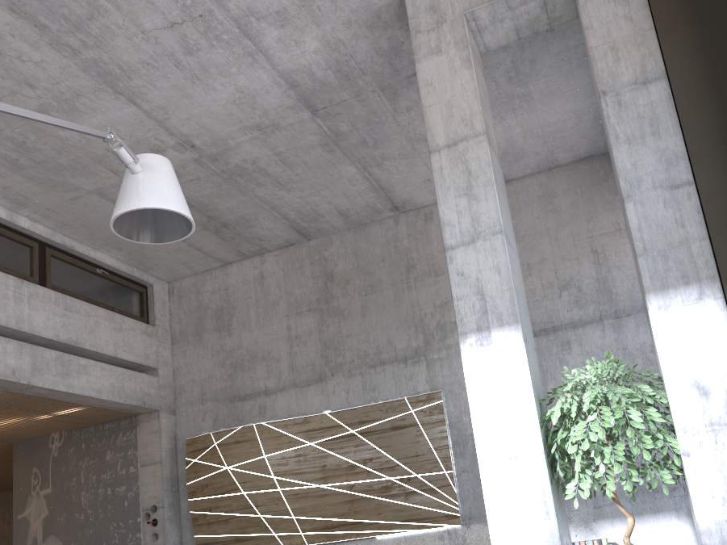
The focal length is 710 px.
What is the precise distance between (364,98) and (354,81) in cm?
26

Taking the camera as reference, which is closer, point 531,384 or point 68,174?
point 531,384

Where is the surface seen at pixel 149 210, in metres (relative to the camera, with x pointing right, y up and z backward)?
(-1.11, 0.32, -3.78)

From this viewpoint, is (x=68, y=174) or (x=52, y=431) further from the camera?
(x=52, y=431)

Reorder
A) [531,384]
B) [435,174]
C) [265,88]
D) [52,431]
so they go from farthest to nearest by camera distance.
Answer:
[52,431] > [265,88] > [435,174] > [531,384]

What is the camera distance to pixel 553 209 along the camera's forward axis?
8.15 metres

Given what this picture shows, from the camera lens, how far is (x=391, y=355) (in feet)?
27.4

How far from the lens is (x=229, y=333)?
9354mm

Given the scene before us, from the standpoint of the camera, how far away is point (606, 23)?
480 cm

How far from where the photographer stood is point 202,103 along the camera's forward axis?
255 inches

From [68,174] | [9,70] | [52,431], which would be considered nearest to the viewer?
[9,70]

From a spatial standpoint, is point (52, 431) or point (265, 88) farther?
point (52, 431)

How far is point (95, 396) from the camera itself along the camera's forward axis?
8.07 meters

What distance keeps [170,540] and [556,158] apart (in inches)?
255

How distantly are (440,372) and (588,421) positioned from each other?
4.10 meters

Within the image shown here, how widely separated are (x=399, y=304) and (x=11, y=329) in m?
4.23

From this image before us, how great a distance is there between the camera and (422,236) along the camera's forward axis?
28.5 ft

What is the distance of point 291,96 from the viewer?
21.4ft

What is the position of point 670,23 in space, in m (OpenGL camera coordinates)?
(1.91, 1.53, -4.63)

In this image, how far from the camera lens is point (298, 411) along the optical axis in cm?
862

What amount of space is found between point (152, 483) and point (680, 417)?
6.87 m

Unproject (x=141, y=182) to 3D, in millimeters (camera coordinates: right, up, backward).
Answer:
(-1171, 468, -3854)

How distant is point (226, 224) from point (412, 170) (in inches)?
91.6
